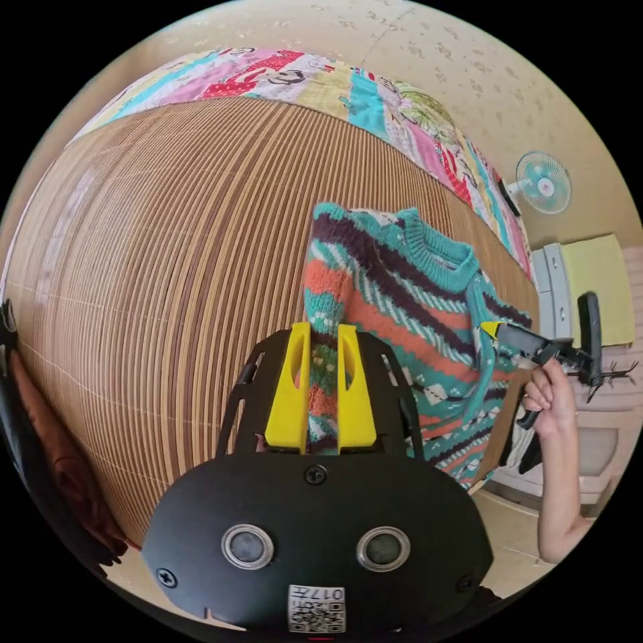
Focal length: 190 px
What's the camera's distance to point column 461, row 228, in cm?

36.3

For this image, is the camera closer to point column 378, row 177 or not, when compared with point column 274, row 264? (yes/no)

No.

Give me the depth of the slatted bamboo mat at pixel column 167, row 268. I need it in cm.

15.6

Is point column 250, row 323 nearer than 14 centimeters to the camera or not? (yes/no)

No.

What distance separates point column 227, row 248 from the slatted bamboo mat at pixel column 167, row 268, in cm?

7.1

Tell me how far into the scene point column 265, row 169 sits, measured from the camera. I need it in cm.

19.7

